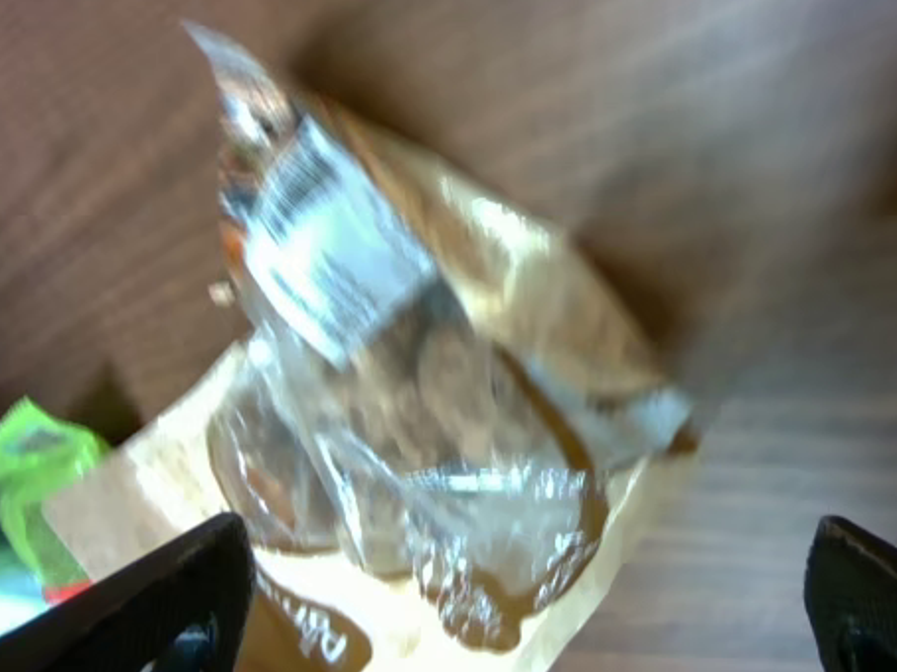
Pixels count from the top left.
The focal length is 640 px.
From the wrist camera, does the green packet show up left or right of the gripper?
Left.
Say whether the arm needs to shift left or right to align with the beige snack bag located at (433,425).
Left.
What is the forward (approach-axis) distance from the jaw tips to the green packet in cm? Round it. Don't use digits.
Fourteen centimetres.
